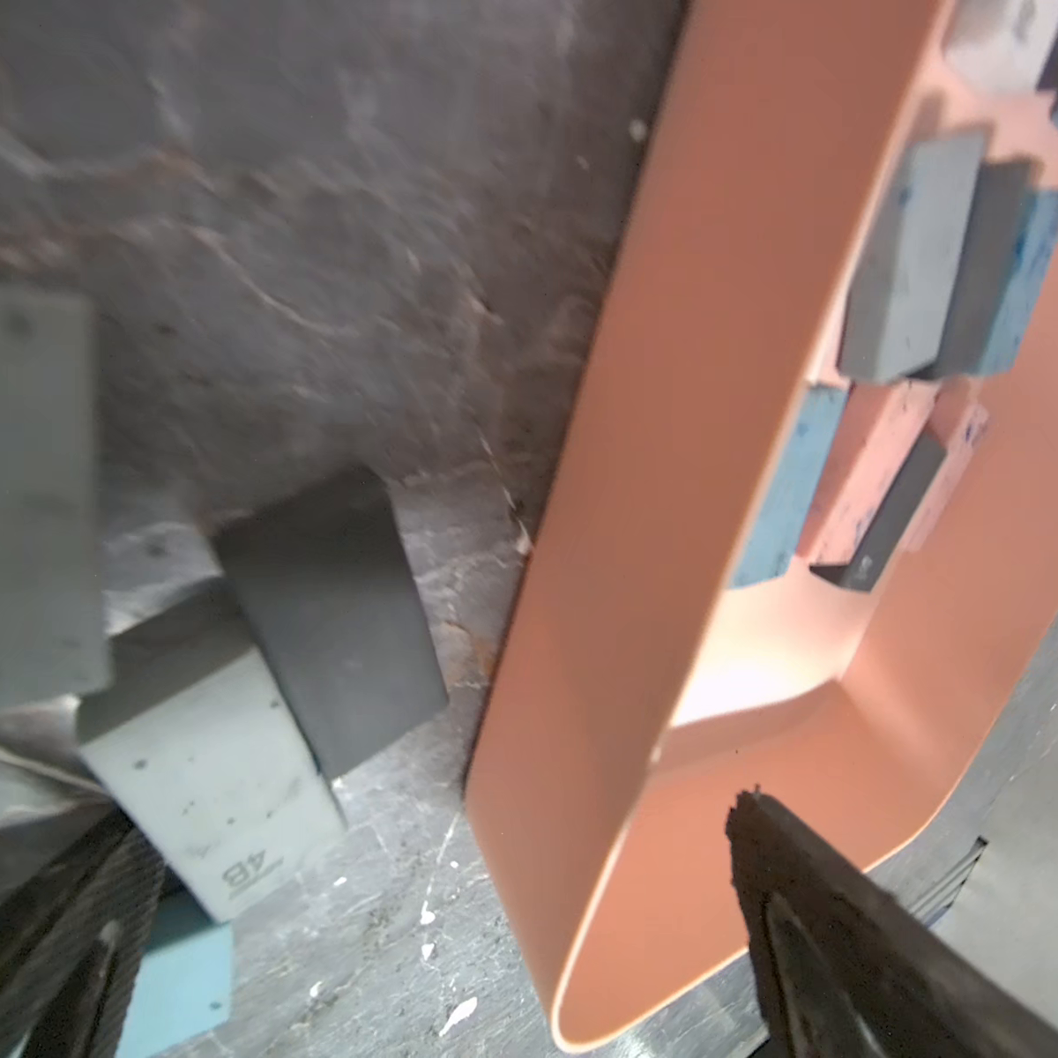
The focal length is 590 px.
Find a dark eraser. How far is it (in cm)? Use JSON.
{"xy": [335, 613], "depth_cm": 8.6}
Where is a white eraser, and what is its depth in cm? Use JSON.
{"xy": [231, 786], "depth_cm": 8.6}
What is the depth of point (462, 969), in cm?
16.0
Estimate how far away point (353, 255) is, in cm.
7.8
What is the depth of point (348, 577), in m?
0.085
